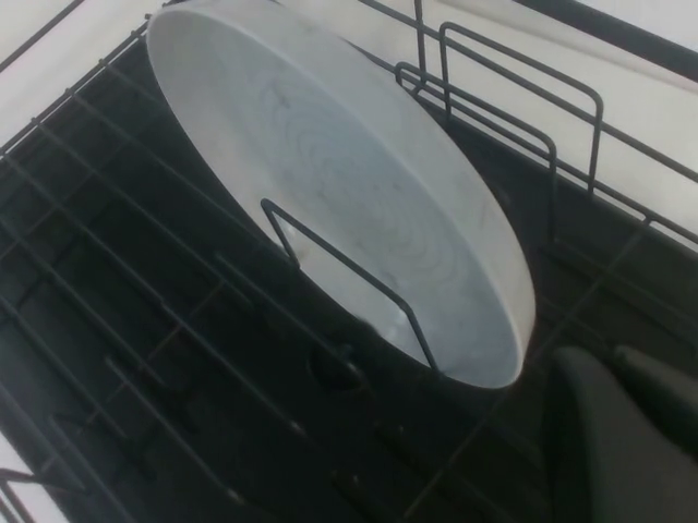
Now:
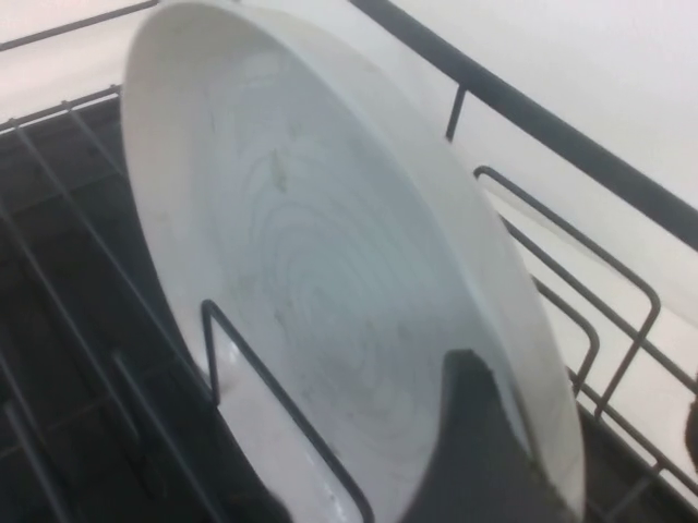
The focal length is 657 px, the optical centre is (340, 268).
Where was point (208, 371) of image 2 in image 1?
[282, 245]
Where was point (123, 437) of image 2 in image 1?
[241, 307]
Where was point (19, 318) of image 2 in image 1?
[136, 245]
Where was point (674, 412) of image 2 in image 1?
[661, 171]
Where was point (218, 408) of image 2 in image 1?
[301, 269]
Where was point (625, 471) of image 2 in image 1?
[621, 229]
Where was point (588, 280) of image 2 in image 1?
[577, 77]
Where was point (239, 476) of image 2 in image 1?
[329, 312]
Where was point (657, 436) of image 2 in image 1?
[647, 195]
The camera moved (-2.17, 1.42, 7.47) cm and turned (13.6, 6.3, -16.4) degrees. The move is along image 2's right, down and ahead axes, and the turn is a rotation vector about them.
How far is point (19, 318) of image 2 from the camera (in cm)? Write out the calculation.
Same point in image 1: (136, 245)
Lens distortion: small
With the camera's turn undone = (136, 245) rotated by (-13.6, -6.3, 16.4) degrees = (45, 332)
Parallax in x = 45 − 19 = 26 px
Pixels from centre = 45 − 340 = -295 px
Depth = (focal length × move right − pixels from centre × move ahead) ÷ parallax = (657 × (-2.17) − (-295) × 7.47) ÷ 26 = (-1425.69 − (-2203.65)) ÷ 26 = 777.96 ÷ 26 = 29.9 cm
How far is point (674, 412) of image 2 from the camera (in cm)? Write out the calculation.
Same point in image 1: (661, 171)
Lens distortion: small
With the camera's turn undone = (661, 171) rotated by (-13.6, -6.3, 16.4) degrees = (571, 408)
Parallax in x = 571 − 674 = -103 px
Pixels from centre = 571 − 340 = 231 px
Depth = (focal length × move right − pixels from centre × move ahead) ÷ parallax = (657 × (-2.17) − 231 × 7.47) ÷ (-103) = (-1425.69 − 1725.57) ÷ (-103) = -3151.26 ÷ (-103) = 30.6 cm
